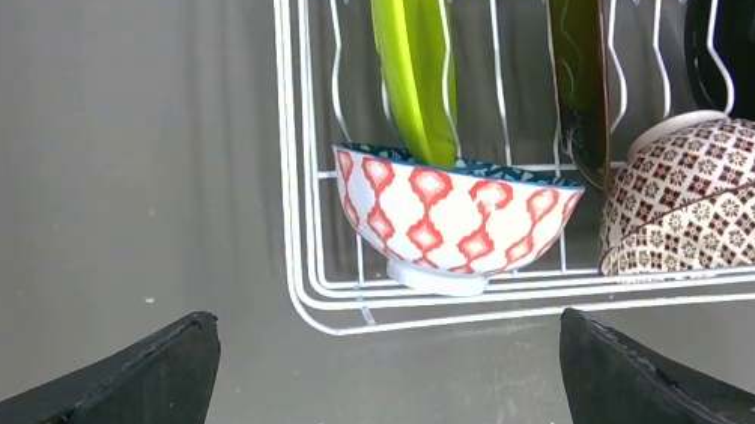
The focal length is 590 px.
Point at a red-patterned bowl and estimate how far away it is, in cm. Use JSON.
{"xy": [456, 226], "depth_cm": 23.4}
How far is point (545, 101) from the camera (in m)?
0.366
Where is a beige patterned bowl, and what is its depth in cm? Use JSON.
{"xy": [721, 191], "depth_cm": 25.6}
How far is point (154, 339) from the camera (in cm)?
12.2
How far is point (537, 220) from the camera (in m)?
0.238
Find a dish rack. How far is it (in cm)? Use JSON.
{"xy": [333, 101], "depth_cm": 35.0}
